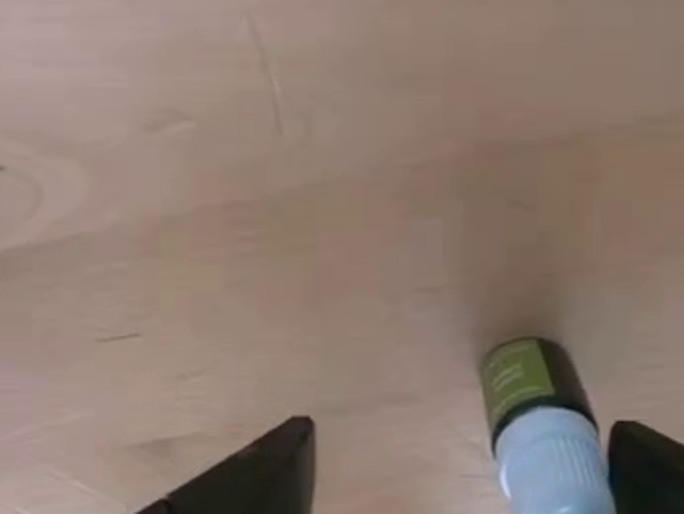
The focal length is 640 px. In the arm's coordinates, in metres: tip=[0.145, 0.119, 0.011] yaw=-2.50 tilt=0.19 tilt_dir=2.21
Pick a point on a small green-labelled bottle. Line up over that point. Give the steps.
Small green-labelled bottle: at (540, 449)
Where the gripper would land: (467, 407)
Gap right in the picture ≈ 0.010 m
Gap up in the picture ≈ 0.006 m (measured in the arm's xy plane; from this camera angle, the point appears below the landing spot)
Picture right, in the arm's axes = (cos(yaw), sin(yaw)) = (cos(-2.50), sin(-2.50)) = (-0.801, -0.598)
Picture up, in the arm's axes = (-sin(yaw), cos(yaw)) = (0.598, -0.801)
Move = gap right * picture right + gap up * picture up = 0.010 * (-0.801, -0.598) + 0.006 * (0.598, -0.801) = (-0.004, -0.011) m
New position = tip + move = (0.145, 0.119) + (-0.004, -0.011) = (0.141, 0.108) m
Distance to move = sqrt((-0.004)^2 + (-0.011)^2) = 0.012 m
Already lined up (within 0.02 m)? 0.012 < 0.02, so yes
